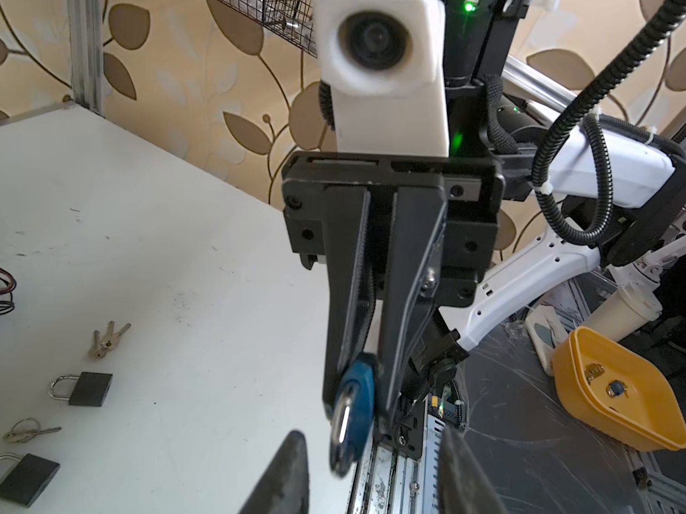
1. How much should the claw move across and up or down to aim at the dark padlock seen at column 23, row 484?
Left: 30.0 cm, down: 21.6 cm
2. Quick check: fingertips to the dark padlock seen at column 23, row 484, along the approach axis, how far?
12.7 cm
